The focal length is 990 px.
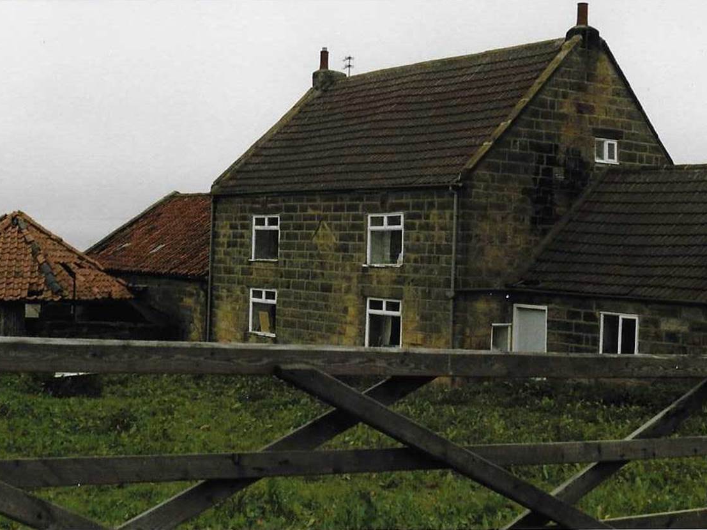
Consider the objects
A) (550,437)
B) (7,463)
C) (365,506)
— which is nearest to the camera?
(7,463)

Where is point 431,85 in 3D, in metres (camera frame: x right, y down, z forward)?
(2.00, -4.61, 25.43)

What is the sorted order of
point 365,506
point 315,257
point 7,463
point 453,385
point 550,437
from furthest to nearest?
point 315,257
point 453,385
point 550,437
point 365,506
point 7,463

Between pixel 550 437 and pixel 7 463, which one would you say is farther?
pixel 550 437

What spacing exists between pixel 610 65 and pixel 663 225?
4.78 metres

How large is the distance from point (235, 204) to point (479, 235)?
323 inches

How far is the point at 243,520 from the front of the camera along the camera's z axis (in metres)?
8.95

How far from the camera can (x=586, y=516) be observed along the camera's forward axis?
18.6 ft

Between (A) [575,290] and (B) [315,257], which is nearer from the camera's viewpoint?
(A) [575,290]

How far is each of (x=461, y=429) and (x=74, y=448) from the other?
5.58 m

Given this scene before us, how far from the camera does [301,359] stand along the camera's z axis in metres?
4.97

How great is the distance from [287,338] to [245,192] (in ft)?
13.8

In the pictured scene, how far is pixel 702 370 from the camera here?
6.12 m

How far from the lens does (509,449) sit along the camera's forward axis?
5.46m

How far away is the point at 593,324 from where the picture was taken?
20166mm

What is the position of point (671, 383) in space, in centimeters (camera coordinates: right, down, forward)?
(610, 227, 1901)

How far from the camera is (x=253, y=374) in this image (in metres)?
4.95

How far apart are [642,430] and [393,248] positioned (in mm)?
16941

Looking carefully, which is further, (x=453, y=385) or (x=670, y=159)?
(x=670, y=159)

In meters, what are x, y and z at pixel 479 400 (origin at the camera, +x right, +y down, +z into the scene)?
(2.31, 2.48, 18.18)

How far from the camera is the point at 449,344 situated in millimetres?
21294

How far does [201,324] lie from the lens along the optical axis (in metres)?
28.5

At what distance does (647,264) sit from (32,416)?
12.2m
